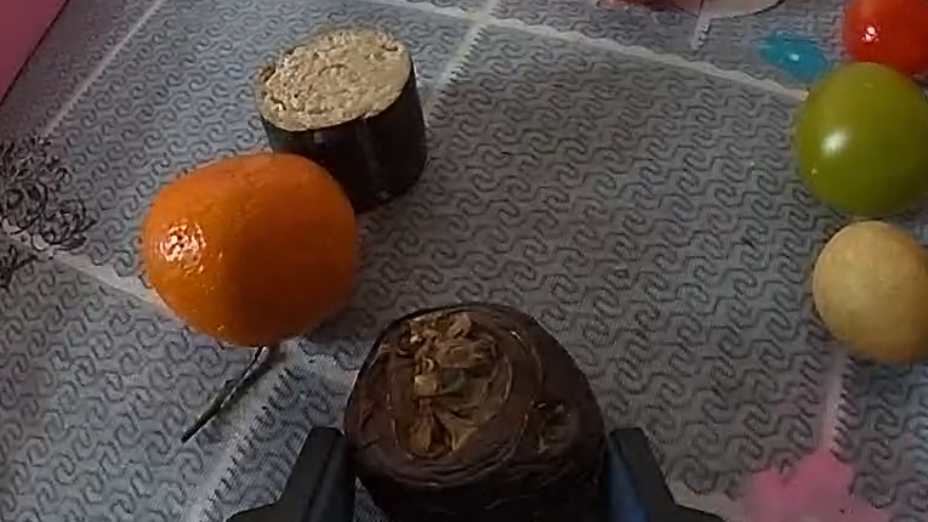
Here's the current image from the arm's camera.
From the red tomato seen at [891, 23], the spot where the dark cut cylinder seen at [339, 100] is lies, in the camera's frame, 133 millimetres left, 27 millimetres down and 15 millimetres back.
If the green tomato seen at [870, 143] were picked up and set down at the dark cut cylinder, it would have traveled across the image to the left.
the on-screen vertical direction for getting the green tomato seen at [870, 143] to the red tomato seen at [891, 23] is up
